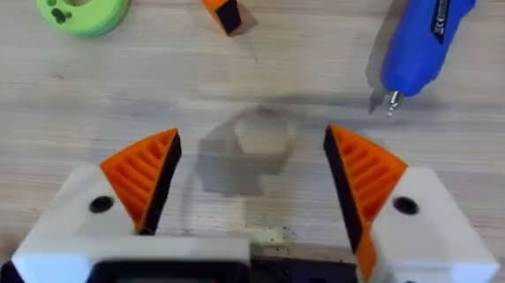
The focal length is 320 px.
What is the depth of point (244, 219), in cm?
32.8
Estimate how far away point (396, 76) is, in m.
0.282
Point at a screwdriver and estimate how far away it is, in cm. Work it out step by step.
Pixel: (440, 3)
Edge pixels: (397, 26), (448, 45)
Apparent size = sqrt((448 - 397)^2 + (45 - 26)^2) = 54 px
Real size ≈ 4.4 cm
Depth = focal length * real size / apparent size = 320 * 4.4 / 54 = 26.1 cm
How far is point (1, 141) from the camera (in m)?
0.339
